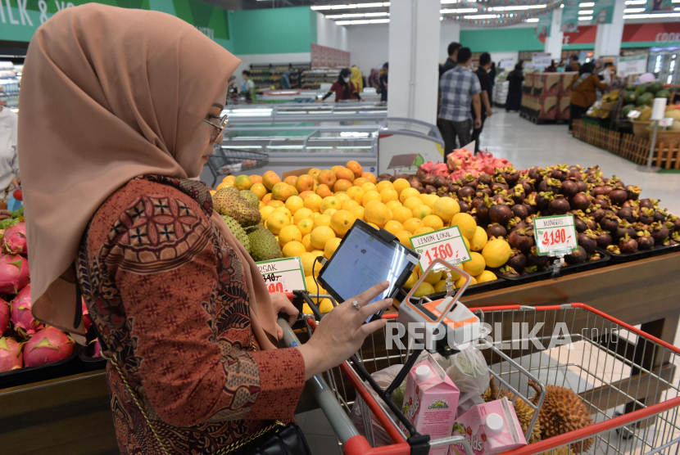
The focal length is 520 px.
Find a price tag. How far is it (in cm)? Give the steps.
Pixel: (441, 247)
Opposite edges: (413, 247), (467, 247)
Span in pixels = 467 − 413 = 54 px
Physical span ≈ 14.0 cm
Distance from the camera = focal length × physical span ÷ span in pixels = 520 × 14.0 ÷ 54 = 134.8 cm
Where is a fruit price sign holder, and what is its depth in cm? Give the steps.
Pixel: (555, 238)
Opposite edges: (552, 216), (559, 272)
Span in pixels = √((559 − 552)² + (272 − 216)²) = 56 px
Physical span ≈ 15.9 cm
Distance from the camera = focal length × physical span ÷ span in pixels = 520 × 15.9 ÷ 56 = 147.6 cm
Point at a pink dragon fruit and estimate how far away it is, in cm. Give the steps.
Pixel: (24, 313)
Opposite edges: (20, 290), (27, 334)
Span in pixels = √((27 − 20)² + (334 − 290)²) = 45 px
Physical span ≈ 10.4 cm
Distance from the camera = focal length × physical span ÷ span in pixels = 520 × 10.4 ÷ 45 = 120.2 cm
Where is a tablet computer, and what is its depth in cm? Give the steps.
Pixel: (367, 264)
Opposite edges: (318, 280), (413, 250)
Span in pixels = √((413 − 318)² + (280 − 250)²) = 100 px
Physical span ≈ 19.1 cm
Distance from the camera = focal length × physical span ÷ span in pixels = 520 × 19.1 ÷ 100 = 99.3 cm
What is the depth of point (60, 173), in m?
0.723
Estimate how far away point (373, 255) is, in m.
0.985
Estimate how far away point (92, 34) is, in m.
0.709
